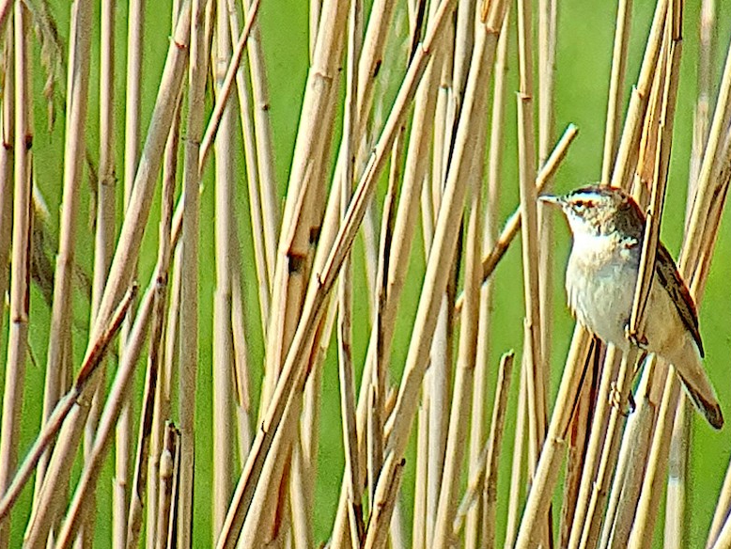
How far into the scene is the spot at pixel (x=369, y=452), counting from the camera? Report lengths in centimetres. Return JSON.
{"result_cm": 74.9}
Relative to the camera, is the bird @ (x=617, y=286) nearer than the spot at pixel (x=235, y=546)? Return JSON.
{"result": false}
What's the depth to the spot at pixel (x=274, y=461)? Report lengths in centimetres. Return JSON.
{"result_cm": 71.9}
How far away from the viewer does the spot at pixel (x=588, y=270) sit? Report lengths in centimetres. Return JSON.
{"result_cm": 88.6}
